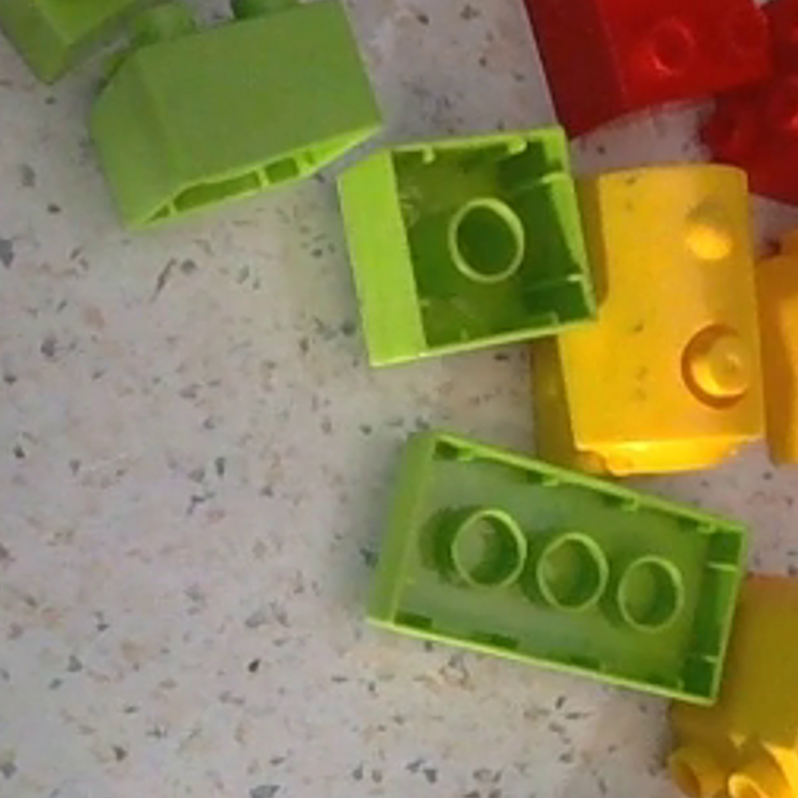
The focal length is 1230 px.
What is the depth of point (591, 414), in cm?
19.7
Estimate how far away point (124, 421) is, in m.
0.19
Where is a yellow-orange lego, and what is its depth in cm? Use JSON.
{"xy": [648, 389], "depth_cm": 19.2}
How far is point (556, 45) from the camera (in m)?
0.21
